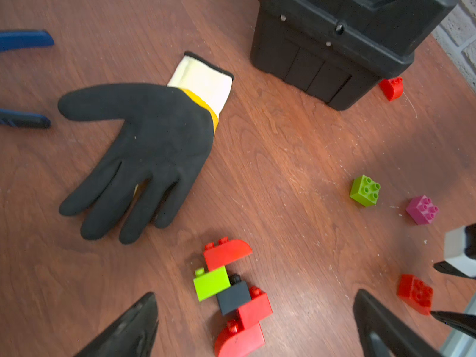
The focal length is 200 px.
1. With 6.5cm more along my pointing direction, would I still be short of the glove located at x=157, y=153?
yes
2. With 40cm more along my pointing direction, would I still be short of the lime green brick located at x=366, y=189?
no
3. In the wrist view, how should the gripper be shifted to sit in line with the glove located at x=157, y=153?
left by 11cm and up by 1cm
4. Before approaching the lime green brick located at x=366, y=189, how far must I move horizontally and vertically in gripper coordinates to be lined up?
right by 16cm and down by 5cm
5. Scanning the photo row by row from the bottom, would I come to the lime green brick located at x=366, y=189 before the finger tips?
no
